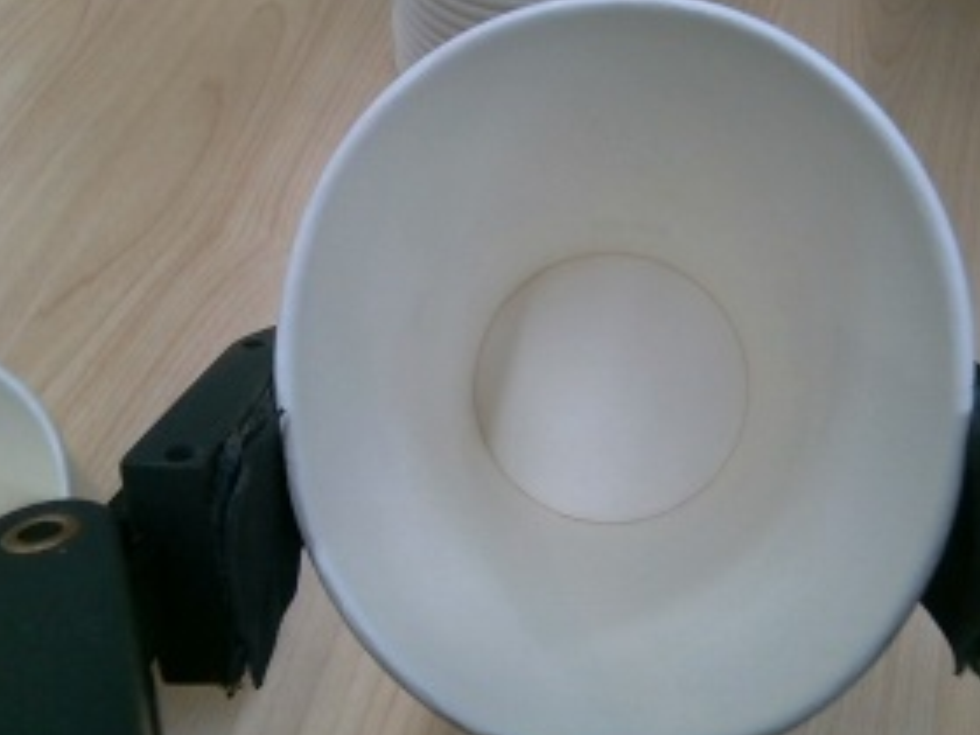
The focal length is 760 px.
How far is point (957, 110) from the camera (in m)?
0.291
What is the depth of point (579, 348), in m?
0.118
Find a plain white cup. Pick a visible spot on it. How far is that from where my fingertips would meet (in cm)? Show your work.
Where the fingertips would meet: at (571, 374), depth ≈ 11.2 cm
Plain white cup: at (624, 348), depth ≈ 11.6 cm
Ahead = object depth − fingertip depth = 11.6 − 11.2 = 0.4 cm
Right of the fingertips ≈ 0.9 cm
Down from the fingertips ≈ -0.4 cm
Distance = √(ahead² + right² + down²) = √(0.4² + 0.9² + (-0.4)²) = 1.1 cm
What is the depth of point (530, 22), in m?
0.082
